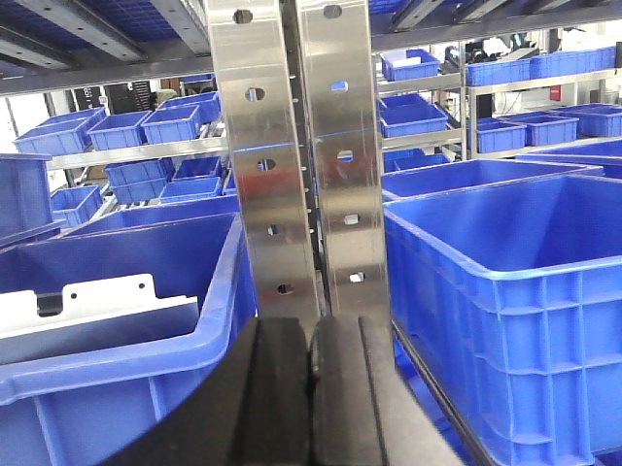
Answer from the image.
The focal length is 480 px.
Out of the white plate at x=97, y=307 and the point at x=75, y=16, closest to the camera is the white plate at x=97, y=307.
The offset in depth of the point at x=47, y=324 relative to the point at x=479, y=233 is -45.5 centimeters.
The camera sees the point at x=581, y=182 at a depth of 68.7 centimeters.
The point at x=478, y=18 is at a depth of 107.8 centimeters.
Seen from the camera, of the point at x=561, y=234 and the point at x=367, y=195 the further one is the point at x=561, y=234.
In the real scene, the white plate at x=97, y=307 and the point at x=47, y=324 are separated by 3.0 centimeters, point to point.
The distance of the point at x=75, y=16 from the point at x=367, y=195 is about 54.7 centimeters.
